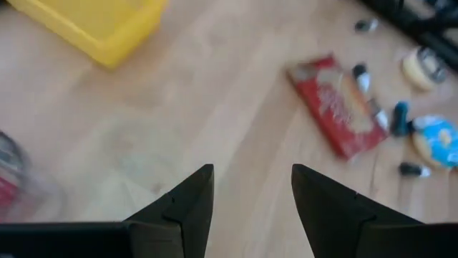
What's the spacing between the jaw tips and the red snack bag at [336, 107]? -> about 267 millimetres
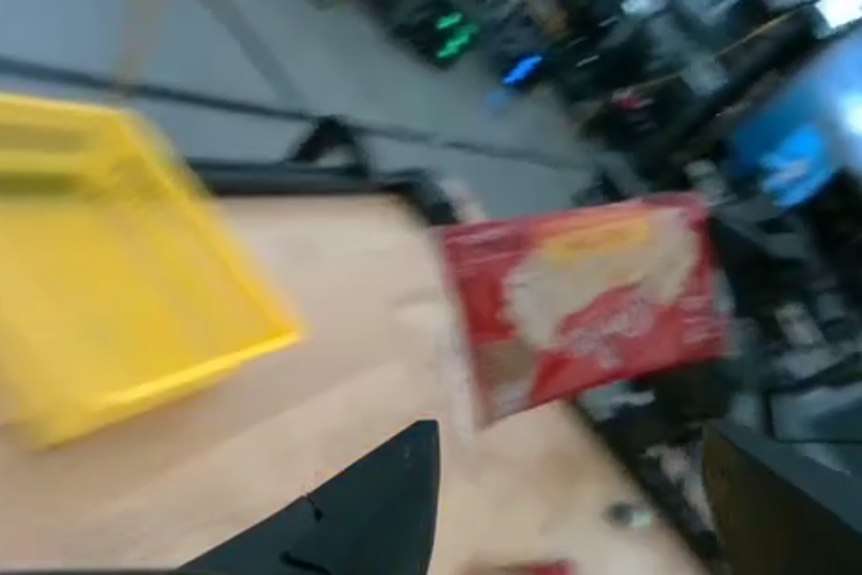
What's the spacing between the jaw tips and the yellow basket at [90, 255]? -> about 304 millimetres
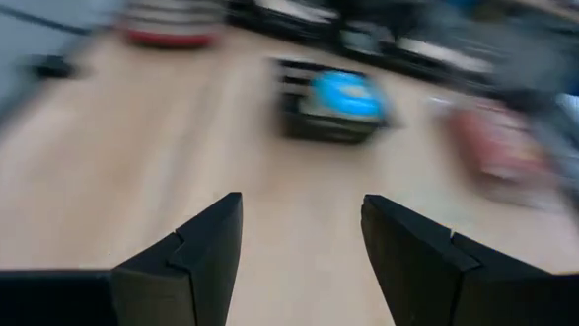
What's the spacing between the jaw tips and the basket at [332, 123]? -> about 284 millimetres
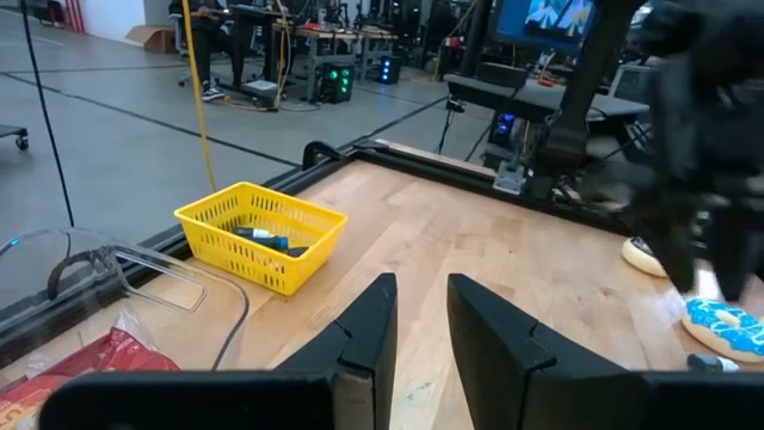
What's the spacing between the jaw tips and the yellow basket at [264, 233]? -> about 382 millimetres
